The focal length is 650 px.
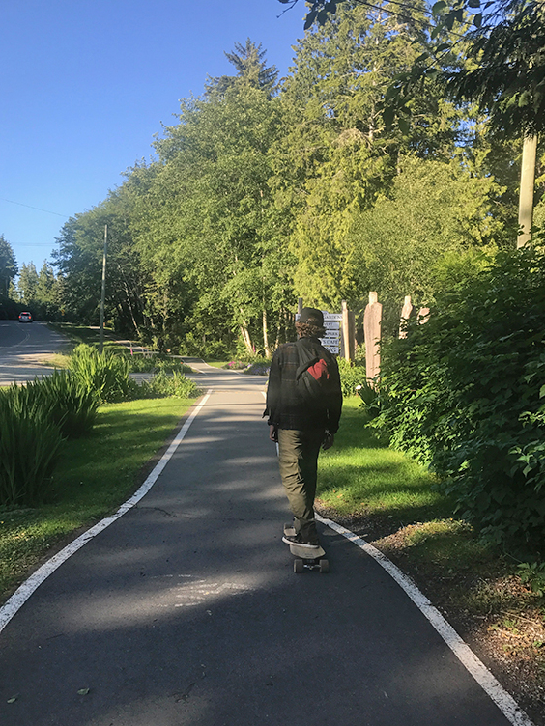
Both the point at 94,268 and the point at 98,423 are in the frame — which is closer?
the point at 98,423

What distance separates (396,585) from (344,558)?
2.34 feet

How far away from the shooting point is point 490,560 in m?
5.49

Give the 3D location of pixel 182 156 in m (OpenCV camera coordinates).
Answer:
(-7.07, -16.14, 50.96)

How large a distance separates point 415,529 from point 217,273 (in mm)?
42427

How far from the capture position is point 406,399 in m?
10.3

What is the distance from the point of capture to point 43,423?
8.24m

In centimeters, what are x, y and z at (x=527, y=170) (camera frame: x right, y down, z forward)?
(539, -408, 1373)

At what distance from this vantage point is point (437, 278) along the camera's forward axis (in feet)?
31.9

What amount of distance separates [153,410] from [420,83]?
40.9 feet

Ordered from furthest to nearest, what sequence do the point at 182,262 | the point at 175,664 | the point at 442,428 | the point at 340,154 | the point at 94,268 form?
the point at 94,268 > the point at 182,262 > the point at 340,154 > the point at 442,428 > the point at 175,664

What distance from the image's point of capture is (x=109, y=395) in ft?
63.5

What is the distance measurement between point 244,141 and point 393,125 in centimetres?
4033

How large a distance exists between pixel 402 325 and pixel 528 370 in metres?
5.93

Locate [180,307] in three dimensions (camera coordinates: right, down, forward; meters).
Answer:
(-8.53, -5.12, 59.89)

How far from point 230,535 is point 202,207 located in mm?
40808

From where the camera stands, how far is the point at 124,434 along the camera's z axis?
509 inches

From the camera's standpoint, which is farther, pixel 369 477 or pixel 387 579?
pixel 369 477

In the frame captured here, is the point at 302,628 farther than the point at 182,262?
No

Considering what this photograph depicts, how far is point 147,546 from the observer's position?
5.86 meters

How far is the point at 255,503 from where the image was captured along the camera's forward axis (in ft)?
24.6

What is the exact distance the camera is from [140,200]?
57732 millimetres

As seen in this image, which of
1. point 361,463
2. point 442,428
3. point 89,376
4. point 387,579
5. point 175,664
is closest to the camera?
point 175,664
